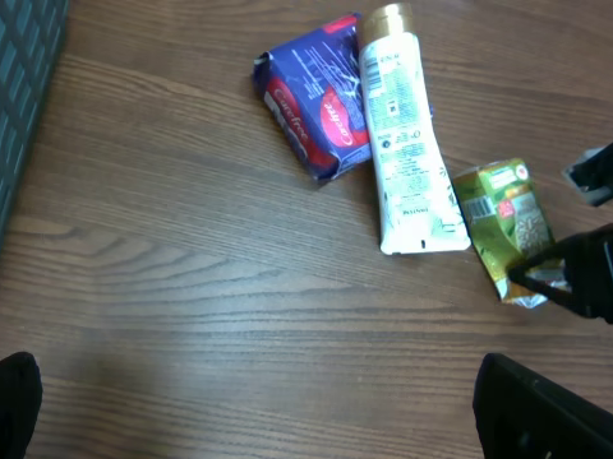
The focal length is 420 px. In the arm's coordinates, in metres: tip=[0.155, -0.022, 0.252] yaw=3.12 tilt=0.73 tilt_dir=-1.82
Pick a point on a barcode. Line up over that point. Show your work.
Barcode: pixel (476, 208)
Going straight down, the gripper lands at: (187, 346)
Error right in the picture ~ 0.265 m
Error up in the picture ~ 0.129 m
Picture right, in the arm's axes = (cos(yaw), sin(yaw)) = (cos(3.12), sin(3.12)) = (-1.000, 0.022)
Picture up, in the arm's axes = (-sin(yaw), cos(yaw)) = (-0.022, -1.000)
Move = error right * picture right + error up * picture up = 0.265 * (-1.000, 0.022) + 0.129 * (-0.022, -1.000) = (-0.268, -0.123) m
Target = tip + move = (0.155, -0.022) + (-0.268, -0.123) = (-0.113, -0.145) m
Length of the move = sqrt((-0.268)**2 + (-0.123)**2) = 0.295 m
Lined up before moving (within 0.02 m)? 0.295 >= 0.02, so no
